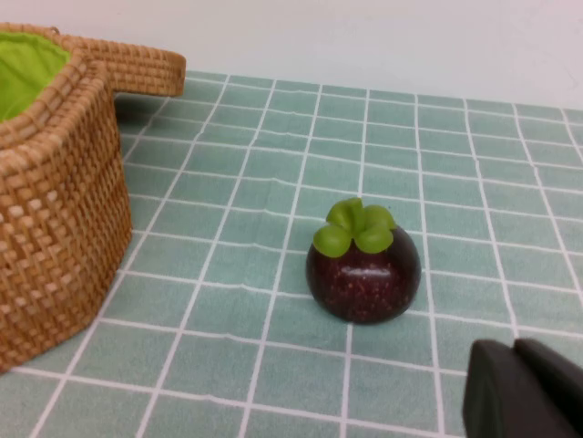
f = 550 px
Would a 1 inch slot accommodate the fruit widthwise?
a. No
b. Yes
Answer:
a
